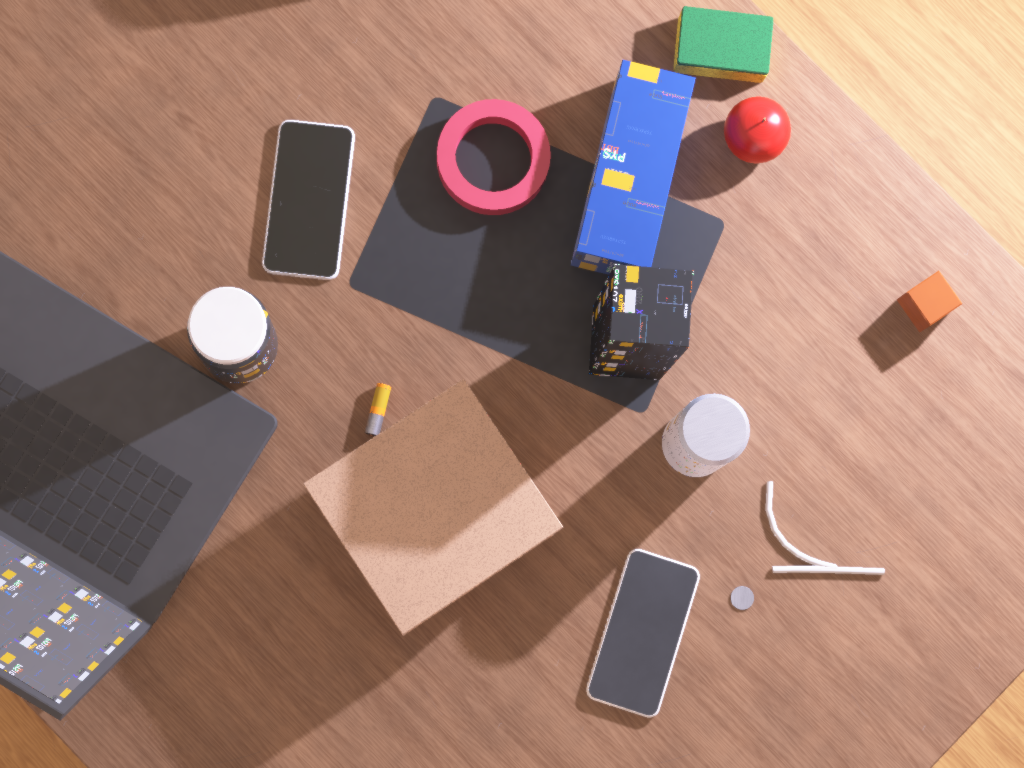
I want to know how far the surface at [772, 8] is from the camera. -> roughly 280 cm
Taking 80 cm as the threshold, is the box at [433, 506] beyond it from the camera? -> yep
how far away is the can at [705, 435] from the camera in this shot -> roughly 170 cm
How far would I have to move to get from the box at [433, 506] to the can at [705, 435] in a straight line? -> roughly 26 cm
Guess how far the surface at [753, 697] is from the lens. -> roughly 179 cm
How far does the surface at [8, 427] sit from the surface at [950, 465]? -> roughly 91 cm
For this image, determine the depth of the surface at [289, 175]. -> roughly 183 cm
How much distance separates the camera from the surface at [67, 666]? -> roughly 162 cm
